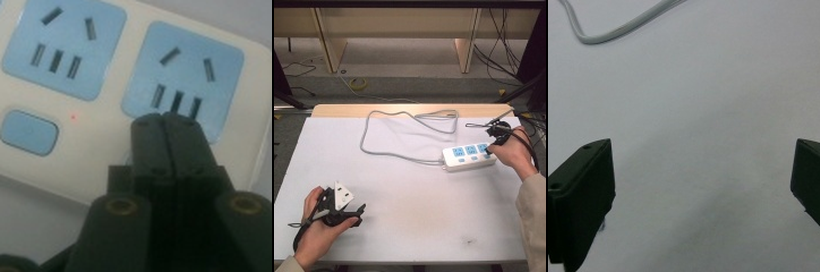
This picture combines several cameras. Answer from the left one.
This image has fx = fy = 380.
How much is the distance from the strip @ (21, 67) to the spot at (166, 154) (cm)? 6.4 cm.
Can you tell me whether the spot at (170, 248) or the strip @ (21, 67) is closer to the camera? The spot at (170, 248).
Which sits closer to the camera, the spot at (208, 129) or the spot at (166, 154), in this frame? The spot at (166, 154).
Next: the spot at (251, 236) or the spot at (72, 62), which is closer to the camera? The spot at (251, 236).
